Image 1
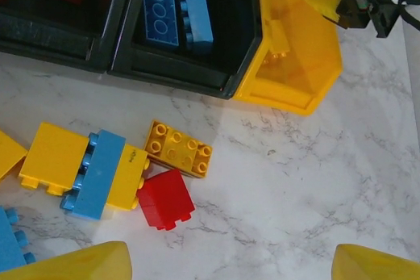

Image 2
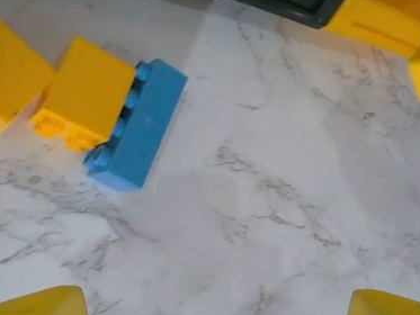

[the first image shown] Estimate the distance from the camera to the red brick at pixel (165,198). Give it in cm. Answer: 25.1 cm
